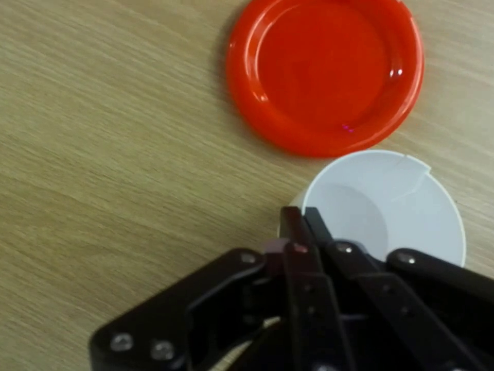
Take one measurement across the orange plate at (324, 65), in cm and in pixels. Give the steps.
Physical size ~ 13.3 cm
Edges: (227, 78), (421, 78)
Apparent size = 421 - 227 = 194 px
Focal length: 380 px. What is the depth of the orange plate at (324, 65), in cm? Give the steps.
Depth = focal length * physical size / apparent size = 380 * 13.3 / 194 = 26.1 cm
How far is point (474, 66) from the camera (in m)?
0.266
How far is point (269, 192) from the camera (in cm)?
26.6
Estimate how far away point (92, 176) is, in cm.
27.1
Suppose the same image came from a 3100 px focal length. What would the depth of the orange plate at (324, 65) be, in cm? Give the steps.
Depth = focal length * physical size / apparent size = 3100 * 13.3 / 194 = 212.5 cm
